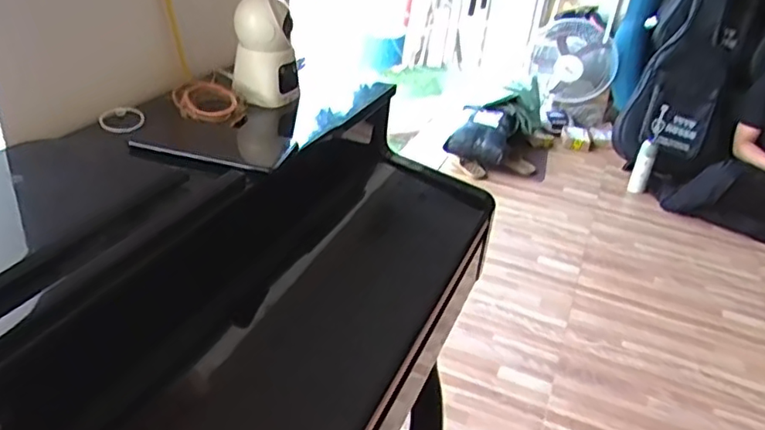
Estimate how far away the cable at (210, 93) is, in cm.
71.8
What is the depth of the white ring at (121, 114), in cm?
68.7
